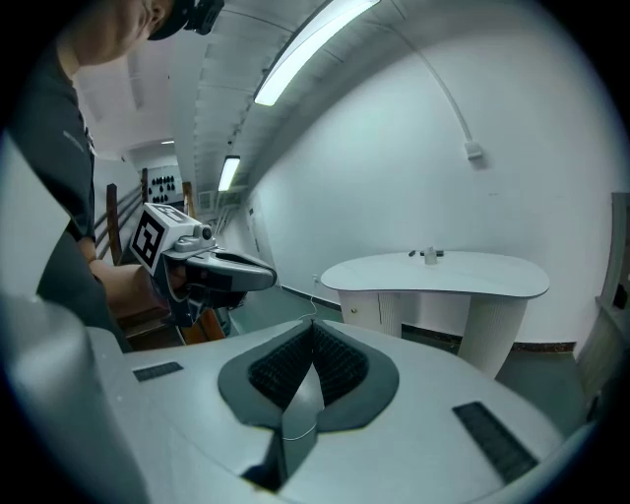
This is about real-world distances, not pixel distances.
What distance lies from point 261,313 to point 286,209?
163.3 centimetres

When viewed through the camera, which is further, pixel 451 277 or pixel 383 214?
pixel 383 214

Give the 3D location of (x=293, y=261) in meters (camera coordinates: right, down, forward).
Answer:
(-0.346, 0.167, 2.320)

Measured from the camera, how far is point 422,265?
28.27 inches

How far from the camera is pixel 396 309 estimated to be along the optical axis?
0.76 meters

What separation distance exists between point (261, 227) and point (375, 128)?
265.4 centimetres

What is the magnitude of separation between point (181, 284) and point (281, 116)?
2256 mm

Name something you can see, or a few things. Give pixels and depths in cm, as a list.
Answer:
- container (431, 255): 68.0 cm

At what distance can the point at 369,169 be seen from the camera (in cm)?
105.0

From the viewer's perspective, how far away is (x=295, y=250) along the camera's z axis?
217.9 cm

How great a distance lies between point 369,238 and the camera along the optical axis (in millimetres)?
1234

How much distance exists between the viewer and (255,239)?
3.45 m

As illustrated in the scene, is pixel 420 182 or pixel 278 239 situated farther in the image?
pixel 278 239

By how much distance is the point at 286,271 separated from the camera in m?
2.60

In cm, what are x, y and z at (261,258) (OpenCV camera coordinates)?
(-132.7, 18.6, 350.1)

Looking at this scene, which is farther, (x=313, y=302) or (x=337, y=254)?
(x=313, y=302)

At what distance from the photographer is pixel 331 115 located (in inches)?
43.58

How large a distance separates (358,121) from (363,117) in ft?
0.17
